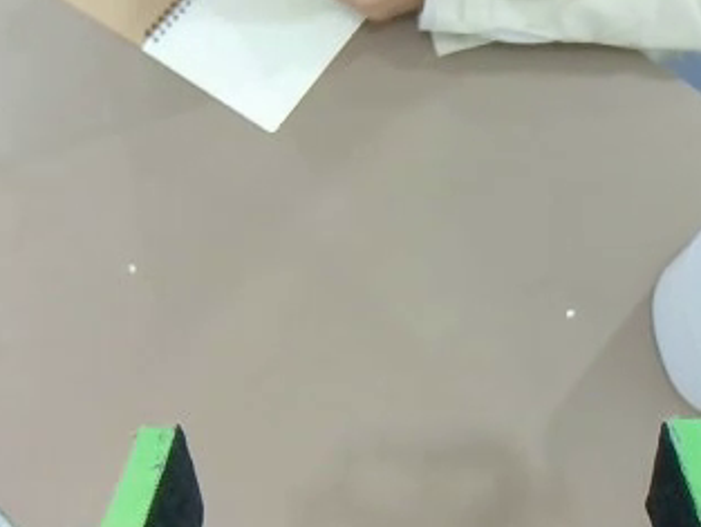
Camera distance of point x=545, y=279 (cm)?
Around 57.1 centimeters
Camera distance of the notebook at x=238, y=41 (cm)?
Around 64.5 centimeters
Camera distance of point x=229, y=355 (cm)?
Around 57.9 centimeters
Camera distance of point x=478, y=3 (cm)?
Around 57.6 centimeters
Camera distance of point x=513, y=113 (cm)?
Around 60.6 centimeters
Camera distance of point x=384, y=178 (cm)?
Around 60.2 centimeters
